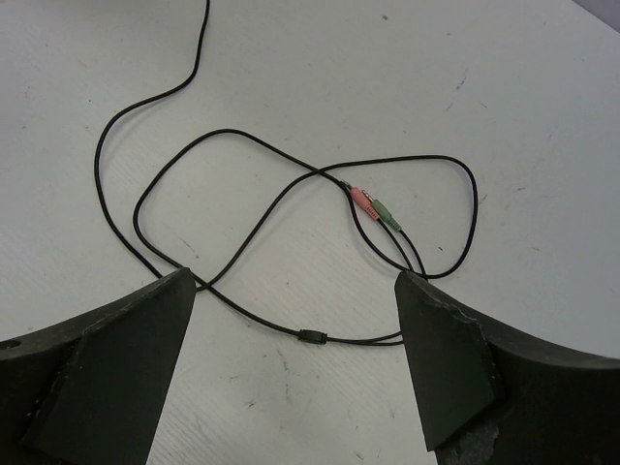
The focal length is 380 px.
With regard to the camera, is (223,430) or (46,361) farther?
(223,430)

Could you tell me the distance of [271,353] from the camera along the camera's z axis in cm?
27.7

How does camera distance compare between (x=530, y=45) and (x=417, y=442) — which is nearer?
(x=417, y=442)

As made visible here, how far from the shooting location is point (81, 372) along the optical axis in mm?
76

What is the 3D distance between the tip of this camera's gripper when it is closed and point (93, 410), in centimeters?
8.2

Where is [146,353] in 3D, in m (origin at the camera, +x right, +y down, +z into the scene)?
(-0.047, 0.033, 0.108)

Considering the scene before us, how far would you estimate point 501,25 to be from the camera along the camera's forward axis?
437 millimetres

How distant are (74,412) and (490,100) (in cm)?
43.6

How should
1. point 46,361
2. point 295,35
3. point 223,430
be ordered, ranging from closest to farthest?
point 46,361
point 223,430
point 295,35

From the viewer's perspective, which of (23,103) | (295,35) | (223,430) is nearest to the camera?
(223,430)

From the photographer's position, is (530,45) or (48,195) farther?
(530,45)

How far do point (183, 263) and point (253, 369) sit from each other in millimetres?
96

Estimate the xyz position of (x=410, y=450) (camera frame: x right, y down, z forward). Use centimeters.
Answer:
(7.1, 15.1, 26.7)

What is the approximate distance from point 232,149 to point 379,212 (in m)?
0.139

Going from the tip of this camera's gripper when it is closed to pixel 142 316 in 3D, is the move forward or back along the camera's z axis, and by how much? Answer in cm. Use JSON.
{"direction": "back", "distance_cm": 4.5}

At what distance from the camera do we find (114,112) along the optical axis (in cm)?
32.7

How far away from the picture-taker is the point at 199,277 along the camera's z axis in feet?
0.937

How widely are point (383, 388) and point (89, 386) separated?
23.8 centimetres

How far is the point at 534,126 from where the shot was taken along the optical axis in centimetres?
39.0

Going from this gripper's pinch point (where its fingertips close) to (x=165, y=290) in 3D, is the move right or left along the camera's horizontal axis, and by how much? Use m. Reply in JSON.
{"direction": "left", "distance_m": 0.040}

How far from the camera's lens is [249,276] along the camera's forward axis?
0.964ft

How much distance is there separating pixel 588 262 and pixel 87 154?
448 millimetres

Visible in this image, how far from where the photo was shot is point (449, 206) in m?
0.342

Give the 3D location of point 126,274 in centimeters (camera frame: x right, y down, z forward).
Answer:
(-13.7, 2.7, 28.2)

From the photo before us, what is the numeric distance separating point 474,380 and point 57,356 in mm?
85

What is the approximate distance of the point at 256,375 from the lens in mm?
270

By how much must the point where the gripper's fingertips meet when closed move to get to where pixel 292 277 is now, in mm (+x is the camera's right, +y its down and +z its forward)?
(-8, 14, 149)
